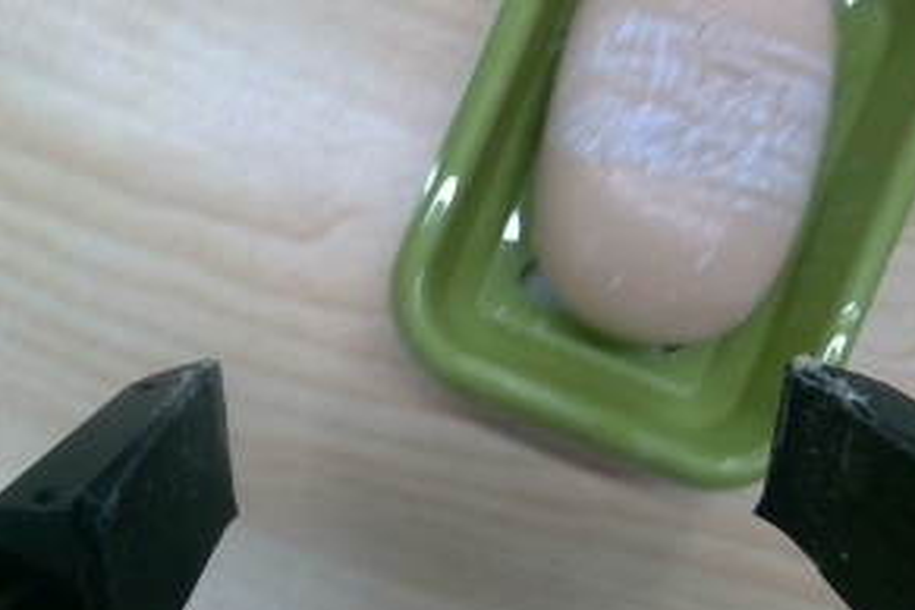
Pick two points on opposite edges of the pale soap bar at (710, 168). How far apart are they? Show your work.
Actual size ≈ 5.5 cm
Endpoints: (541, 147), (812, 181)
Apparent size = √((812 - 541)² + (181 - 147)²) = 273 px
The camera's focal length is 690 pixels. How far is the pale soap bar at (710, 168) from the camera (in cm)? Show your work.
Distance from the camera = focal length · actual size / apparent size = 690 · 5.5 / 273 = 13.9 cm
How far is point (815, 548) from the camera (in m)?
0.09
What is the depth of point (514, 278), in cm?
16.5
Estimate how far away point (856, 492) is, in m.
0.08
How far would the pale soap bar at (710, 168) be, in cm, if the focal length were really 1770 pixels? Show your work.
Distance from the camera = focal length · actual size / apparent size = 1770 · 5.5 / 273 = 35.7 cm
